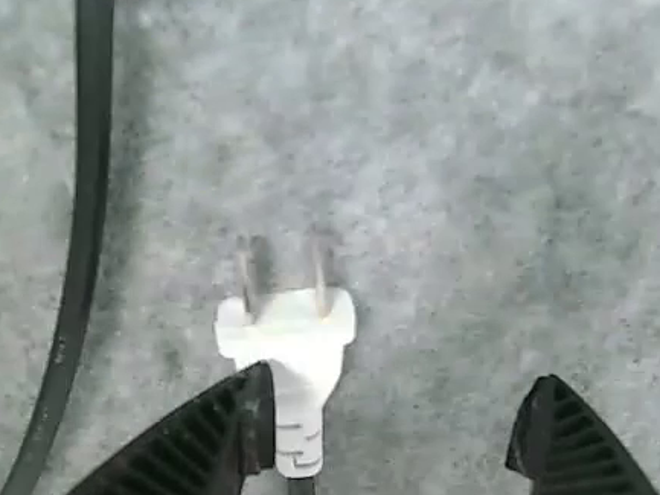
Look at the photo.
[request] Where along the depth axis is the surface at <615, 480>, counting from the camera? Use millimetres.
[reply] Around 95 mm.
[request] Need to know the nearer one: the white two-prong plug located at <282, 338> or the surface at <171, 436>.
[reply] The surface at <171, 436>.
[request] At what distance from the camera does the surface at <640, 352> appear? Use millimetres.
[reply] Around 146 mm.
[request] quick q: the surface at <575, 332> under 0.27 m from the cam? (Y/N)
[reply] Y.
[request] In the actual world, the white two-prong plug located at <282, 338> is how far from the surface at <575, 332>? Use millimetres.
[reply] Around 61 mm.
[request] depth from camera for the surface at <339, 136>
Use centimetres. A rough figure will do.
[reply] Around 12 cm.
